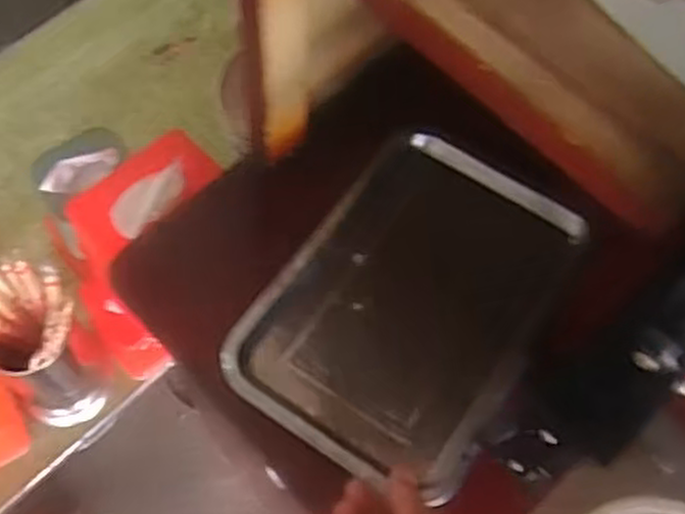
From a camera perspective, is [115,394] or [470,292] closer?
[470,292]

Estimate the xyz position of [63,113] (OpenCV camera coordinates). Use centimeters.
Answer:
(-37.3, -19.1, 105.1)

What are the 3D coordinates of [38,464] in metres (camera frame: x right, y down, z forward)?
(-0.339, 0.231, 0.875)

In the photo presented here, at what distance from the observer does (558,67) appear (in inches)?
15.60

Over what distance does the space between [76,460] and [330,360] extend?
2.442 feet

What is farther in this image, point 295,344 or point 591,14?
point 295,344

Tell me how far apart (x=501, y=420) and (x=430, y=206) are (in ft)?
0.632

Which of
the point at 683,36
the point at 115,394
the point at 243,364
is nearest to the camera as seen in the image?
the point at 683,36

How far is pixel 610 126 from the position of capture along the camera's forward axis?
38.4cm

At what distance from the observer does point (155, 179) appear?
72.6cm

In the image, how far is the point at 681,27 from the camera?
1.232 ft

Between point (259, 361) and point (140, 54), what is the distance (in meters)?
0.633

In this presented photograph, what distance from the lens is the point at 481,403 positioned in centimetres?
61.0

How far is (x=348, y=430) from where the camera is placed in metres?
0.598

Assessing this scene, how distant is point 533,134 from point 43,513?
1.042 m

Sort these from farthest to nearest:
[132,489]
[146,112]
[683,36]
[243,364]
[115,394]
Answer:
1. [132,489]
2. [146,112]
3. [115,394]
4. [243,364]
5. [683,36]

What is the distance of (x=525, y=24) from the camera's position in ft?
1.321

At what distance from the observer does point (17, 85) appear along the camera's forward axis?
107.3 cm

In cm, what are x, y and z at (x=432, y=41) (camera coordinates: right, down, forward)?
(4.7, -11.2, 41.9)

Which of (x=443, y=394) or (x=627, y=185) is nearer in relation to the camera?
(x=627, y=185)

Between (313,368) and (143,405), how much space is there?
711mm

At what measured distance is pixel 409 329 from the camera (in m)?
0.652

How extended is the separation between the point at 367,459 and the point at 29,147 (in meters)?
0.679
